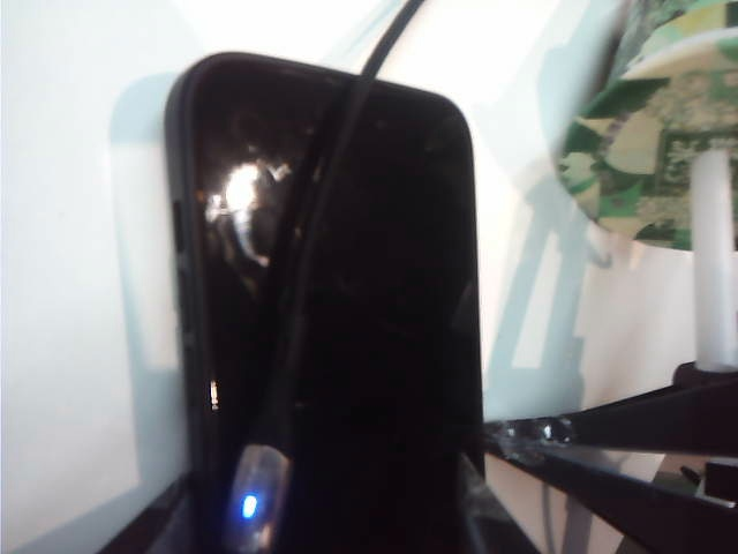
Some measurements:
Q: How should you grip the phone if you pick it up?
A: Gently by its side edges.
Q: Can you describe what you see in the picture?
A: A dark phone lies on a white surface with a black cable across it and a glowing blue light near its lower end, while a green patterned object and a white cylindrical piece are at the right.
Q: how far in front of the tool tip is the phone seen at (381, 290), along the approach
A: Approximately 3.6 cm.
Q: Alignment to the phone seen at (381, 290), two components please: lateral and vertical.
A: That's 0.9 cm right and 2.0 cm up.
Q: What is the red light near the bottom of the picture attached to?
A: The light is blue, not red; it's on the silvery end of the cable.
